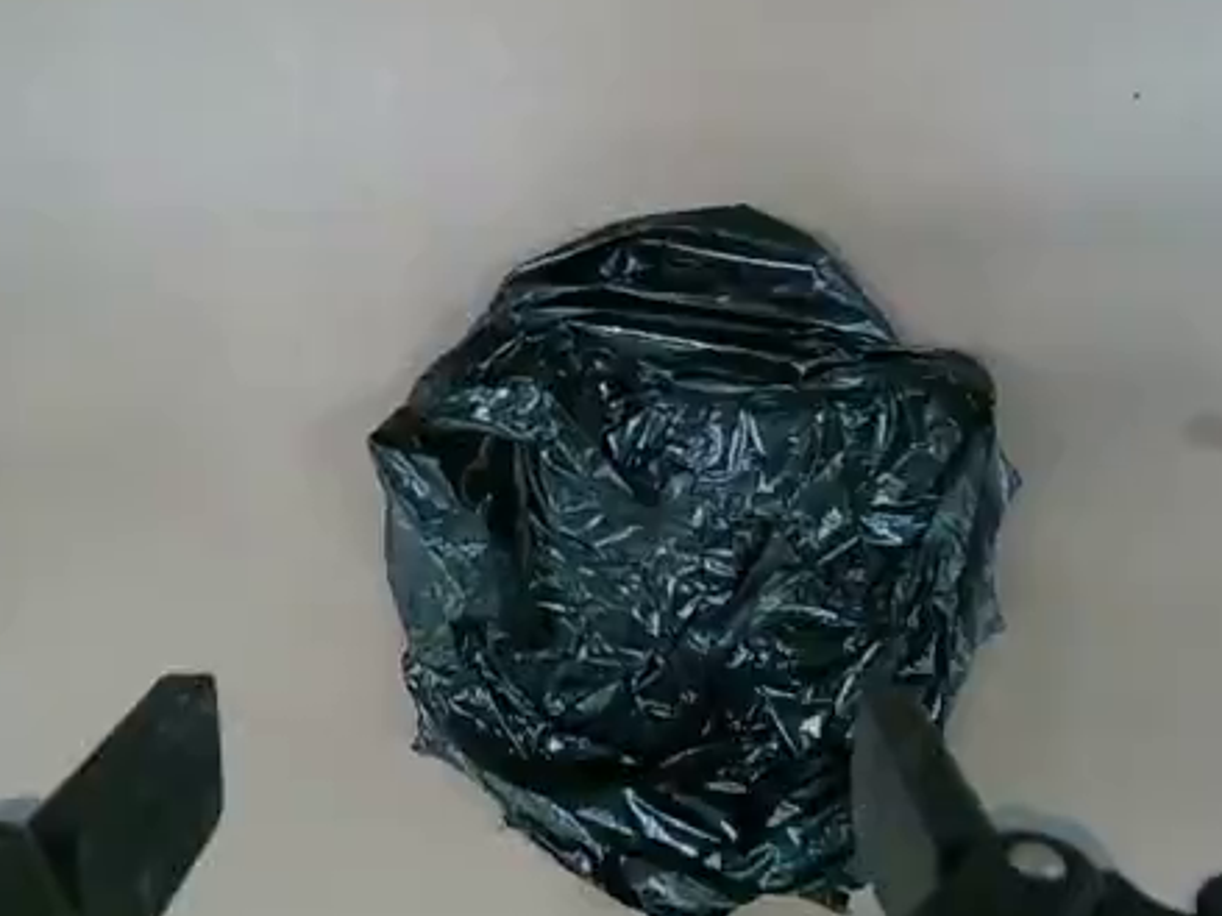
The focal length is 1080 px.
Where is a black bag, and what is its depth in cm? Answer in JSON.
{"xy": [686, 496], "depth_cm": 59.1}
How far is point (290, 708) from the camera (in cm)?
63.7
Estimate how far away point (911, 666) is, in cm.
58.4
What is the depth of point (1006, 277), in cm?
57.7
